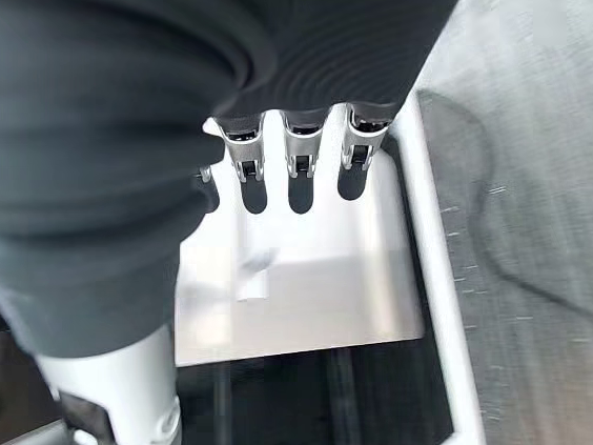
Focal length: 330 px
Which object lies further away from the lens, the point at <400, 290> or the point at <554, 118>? The point at <554, 118>.
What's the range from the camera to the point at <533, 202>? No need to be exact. Close to 24 inches.
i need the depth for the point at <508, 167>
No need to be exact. The point at <508, 167> sits about 26 inches away.
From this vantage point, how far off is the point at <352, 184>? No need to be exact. Close to 7 inches.
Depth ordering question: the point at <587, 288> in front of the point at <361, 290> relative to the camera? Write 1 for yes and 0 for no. 0
